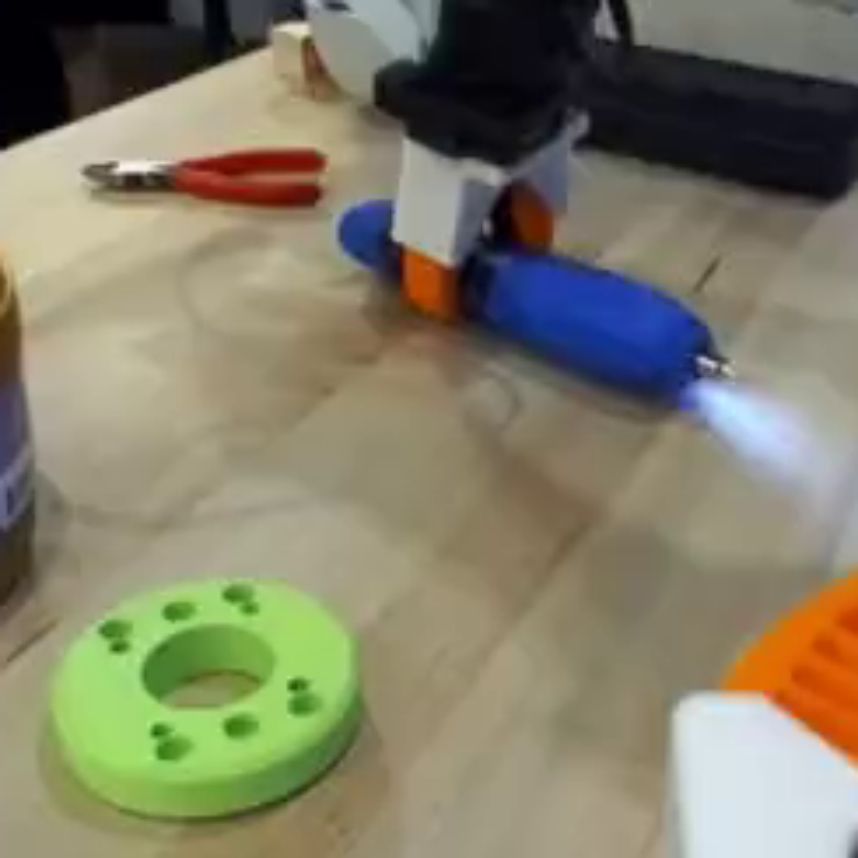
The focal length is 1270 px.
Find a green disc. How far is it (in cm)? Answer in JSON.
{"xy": [208, 681], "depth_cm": 40.0}
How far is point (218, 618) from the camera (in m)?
0.40
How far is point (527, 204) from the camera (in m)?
0.60
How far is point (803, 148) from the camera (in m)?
0.77
